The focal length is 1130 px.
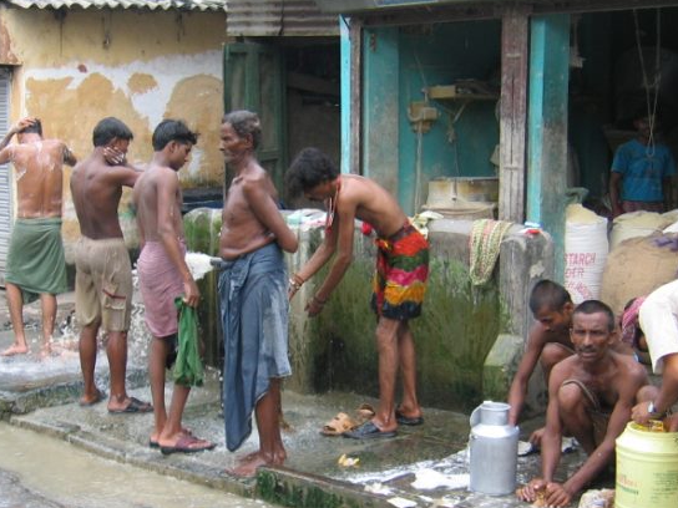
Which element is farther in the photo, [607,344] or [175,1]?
[175,1]

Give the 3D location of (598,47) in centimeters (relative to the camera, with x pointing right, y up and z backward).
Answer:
(233, 185, -1023)

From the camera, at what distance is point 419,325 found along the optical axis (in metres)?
7.41

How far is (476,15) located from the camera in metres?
8.16

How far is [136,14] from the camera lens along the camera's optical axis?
12.3 meters

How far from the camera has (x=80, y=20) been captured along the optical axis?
1191cm

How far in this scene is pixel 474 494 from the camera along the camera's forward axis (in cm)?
535

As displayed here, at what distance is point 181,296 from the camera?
6673 mm

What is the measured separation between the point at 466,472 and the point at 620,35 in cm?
583

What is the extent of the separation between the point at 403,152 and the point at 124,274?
284 cm

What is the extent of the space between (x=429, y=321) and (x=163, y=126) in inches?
84.4

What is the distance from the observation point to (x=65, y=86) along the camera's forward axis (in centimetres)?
1187

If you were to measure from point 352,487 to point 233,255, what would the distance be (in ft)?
4.67

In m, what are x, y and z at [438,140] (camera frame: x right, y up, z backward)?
(0.82, 0.95, -9.46)

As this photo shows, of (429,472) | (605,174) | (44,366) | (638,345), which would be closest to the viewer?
(638,345)

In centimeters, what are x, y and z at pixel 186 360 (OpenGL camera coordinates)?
(-87, -61, -642)

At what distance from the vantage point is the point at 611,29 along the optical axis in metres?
10.3

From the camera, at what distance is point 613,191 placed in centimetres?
919

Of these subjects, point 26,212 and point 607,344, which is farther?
point 26,212

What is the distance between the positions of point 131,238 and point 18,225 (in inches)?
98.8

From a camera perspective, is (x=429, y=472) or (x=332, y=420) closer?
(x=429, y=472)

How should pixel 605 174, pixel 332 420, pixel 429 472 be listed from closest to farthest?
pixel 429 472
pixel 332 420
pixel 605 174

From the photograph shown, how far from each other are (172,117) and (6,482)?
7.17 m
